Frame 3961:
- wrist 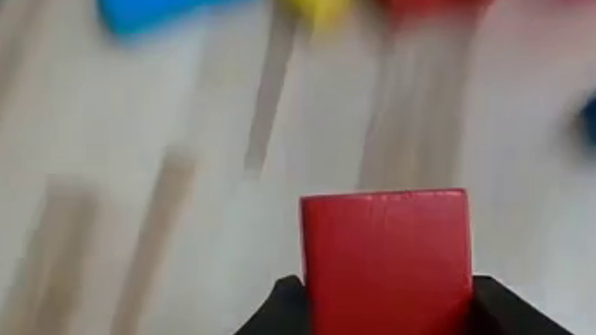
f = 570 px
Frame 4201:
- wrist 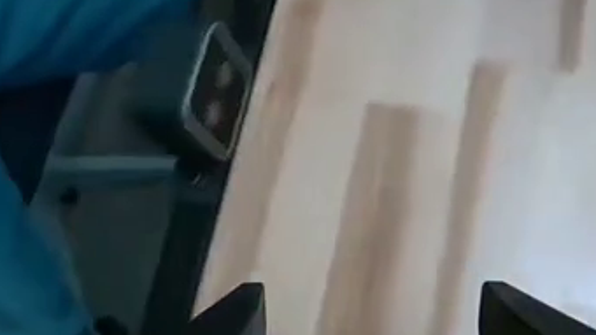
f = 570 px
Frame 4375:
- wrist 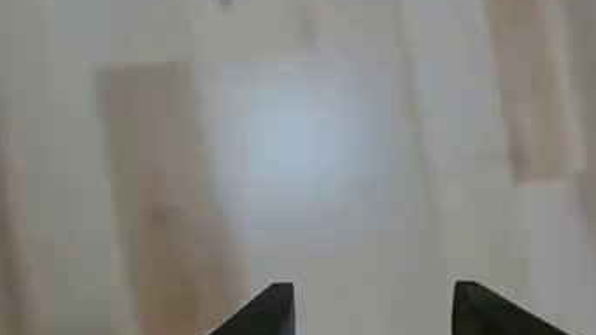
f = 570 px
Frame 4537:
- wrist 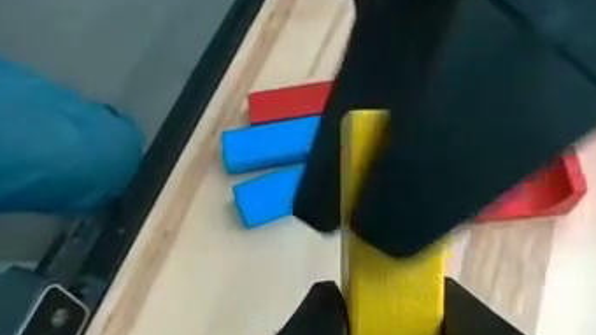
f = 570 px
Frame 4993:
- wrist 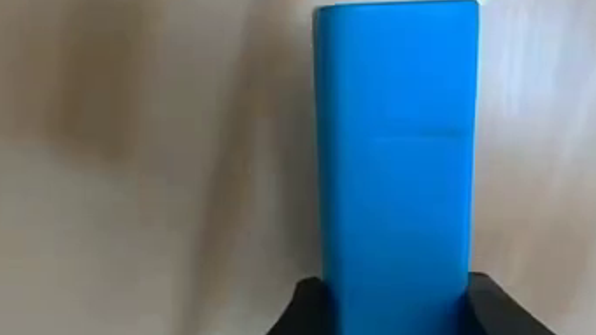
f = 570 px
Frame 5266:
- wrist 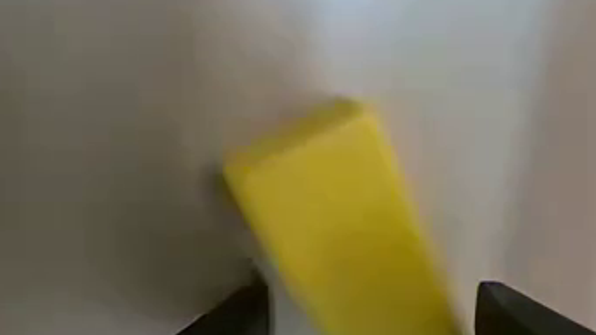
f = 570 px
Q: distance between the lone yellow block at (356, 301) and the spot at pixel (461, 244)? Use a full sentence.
A string stretched from the lone yellow block at (356, 301) to the spot at pixel (461, 244) would measure 3.2 cm.
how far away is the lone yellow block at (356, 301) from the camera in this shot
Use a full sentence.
As far as I can tell, the lone yellow block at (356, 301) is 9.5 cm from the camera.
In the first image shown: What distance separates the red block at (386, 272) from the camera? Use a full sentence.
The depth of the red block at (386, 272) is 9.3 cm.
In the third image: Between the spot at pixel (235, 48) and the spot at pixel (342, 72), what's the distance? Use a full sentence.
The segment joining the spot at pixel (235, 48) and the spot at pixel (342, 72) has a length of 4.6 cm.
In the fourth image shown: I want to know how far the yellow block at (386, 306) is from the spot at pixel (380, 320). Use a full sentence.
The distance separating the yellow block at (386, 306) and the spot at pixel (380, 320) is roughly 0.2 cm.
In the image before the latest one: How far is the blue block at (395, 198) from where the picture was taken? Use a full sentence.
The range from the camera to the blue block at (395, 198) is 8.8 cm.
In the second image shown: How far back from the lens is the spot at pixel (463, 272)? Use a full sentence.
Measured from the camera, the spot at pixel (463, 272) is 22.1 cm away.
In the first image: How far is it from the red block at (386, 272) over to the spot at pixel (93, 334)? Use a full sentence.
The direct distance between the red block at (386, 272) and the spot at pixel (93, 334) works out to 16.6 cm.
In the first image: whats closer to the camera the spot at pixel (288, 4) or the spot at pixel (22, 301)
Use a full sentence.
Of the two, the spot at pixel (288, 4) and the spot at pixel (22, 301), the one nearest the camera is the spot at pixel (22, 301).
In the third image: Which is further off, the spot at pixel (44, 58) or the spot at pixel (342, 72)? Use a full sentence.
Out of the spot at pixel (44, 58) and the spot at pixel (342, 72), the one further from the camera is the spot at pixel (342, 72).
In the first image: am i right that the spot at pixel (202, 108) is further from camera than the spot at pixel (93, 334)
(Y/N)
Y
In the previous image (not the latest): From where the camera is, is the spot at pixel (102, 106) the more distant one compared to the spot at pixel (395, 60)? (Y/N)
Y
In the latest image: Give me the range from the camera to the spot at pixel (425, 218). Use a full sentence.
The distance from the camera to the spot at pixel (425, 218) is 11.1 cm.
